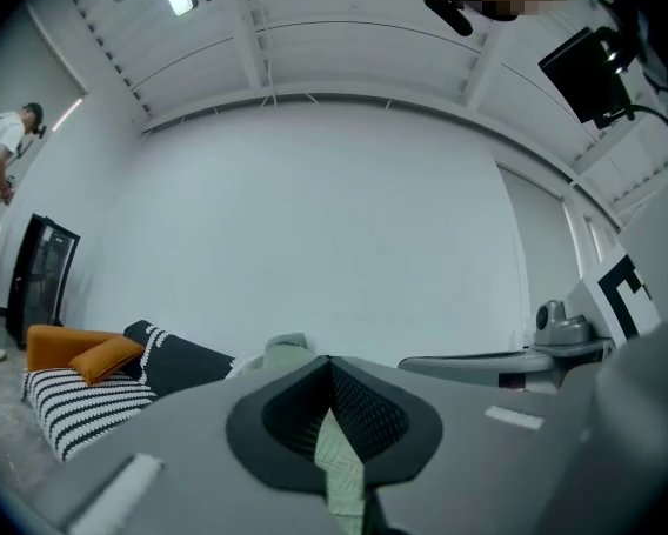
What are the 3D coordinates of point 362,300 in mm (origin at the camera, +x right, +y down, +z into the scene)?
(124, 142, 755)

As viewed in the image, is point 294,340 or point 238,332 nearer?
point 294,340

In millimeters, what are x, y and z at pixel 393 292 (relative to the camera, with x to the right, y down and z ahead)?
(262, 109, 763)

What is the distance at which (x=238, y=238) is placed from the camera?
859mm

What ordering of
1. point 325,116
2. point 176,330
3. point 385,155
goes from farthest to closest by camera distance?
point 325,116, point 385,155, point 176,330

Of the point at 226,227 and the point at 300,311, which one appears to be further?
the point at 226,227

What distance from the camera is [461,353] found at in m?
0.676

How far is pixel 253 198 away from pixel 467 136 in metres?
1.798

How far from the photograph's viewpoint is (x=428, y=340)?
27.51 inches

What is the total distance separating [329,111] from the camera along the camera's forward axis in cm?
120.9

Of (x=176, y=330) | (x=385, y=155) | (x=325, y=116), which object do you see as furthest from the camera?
(x=325, y=116)

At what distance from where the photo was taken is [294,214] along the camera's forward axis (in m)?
0.890

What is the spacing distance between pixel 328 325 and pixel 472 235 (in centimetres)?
90.1

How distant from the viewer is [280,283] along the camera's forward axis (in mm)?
782

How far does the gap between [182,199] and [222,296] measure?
0.836 meters

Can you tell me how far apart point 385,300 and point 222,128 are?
1923 millimetres

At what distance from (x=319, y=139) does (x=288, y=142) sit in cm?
21.5

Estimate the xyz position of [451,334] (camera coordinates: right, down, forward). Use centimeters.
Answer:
(53.3, 30.3, 70.3)

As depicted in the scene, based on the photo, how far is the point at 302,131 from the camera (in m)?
1.121

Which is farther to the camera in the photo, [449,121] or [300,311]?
[449,121]

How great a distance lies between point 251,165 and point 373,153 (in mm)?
805

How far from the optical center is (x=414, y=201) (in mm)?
907

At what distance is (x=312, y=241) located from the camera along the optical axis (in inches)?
33.14
